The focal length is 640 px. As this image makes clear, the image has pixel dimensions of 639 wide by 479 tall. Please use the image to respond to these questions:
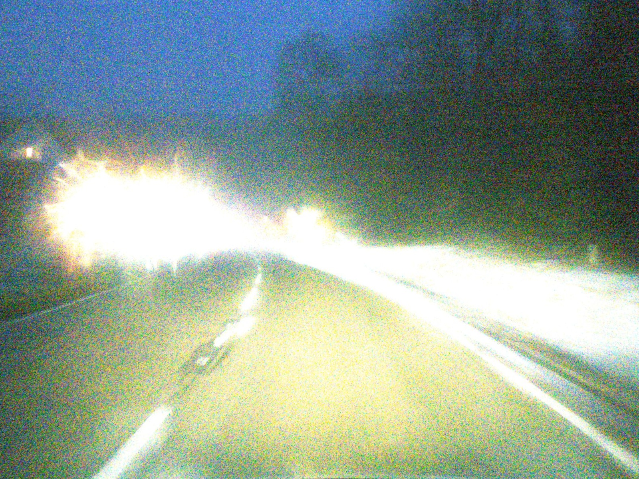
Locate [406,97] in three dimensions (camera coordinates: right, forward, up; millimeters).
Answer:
(3746, 27466, 5787)

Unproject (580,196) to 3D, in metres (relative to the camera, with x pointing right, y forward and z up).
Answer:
(6.99, 17.02, 1.09)

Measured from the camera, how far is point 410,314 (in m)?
12.8

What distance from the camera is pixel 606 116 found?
16436 millimetres

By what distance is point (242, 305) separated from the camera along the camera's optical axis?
13.5 meters

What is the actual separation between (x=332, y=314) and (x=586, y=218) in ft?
26.8

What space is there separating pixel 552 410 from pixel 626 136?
38.0ft

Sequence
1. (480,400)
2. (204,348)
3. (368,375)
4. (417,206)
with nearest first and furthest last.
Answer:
(480,400) → (368,375) → (204,348) → (417,206)

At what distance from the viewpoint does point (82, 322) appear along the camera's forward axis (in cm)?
1095

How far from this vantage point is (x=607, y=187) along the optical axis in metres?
17.6

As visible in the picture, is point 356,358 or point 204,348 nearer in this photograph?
point 356,358

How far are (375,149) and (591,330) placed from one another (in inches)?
1219

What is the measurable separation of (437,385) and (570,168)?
12420 millimetres

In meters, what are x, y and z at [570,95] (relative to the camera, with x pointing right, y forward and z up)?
(6.97, 17.67, 3.81)

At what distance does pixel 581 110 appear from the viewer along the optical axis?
1686 centimetres

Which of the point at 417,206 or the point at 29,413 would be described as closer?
the point at 29,413

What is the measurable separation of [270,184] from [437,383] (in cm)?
5116

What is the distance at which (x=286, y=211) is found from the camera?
57.5 metres

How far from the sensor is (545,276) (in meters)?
14.6

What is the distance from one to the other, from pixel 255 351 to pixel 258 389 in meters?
2.07

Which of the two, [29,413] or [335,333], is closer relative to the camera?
[29,413]

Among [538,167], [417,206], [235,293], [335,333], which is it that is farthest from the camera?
[417,206]

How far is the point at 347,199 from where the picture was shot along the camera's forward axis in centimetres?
5159
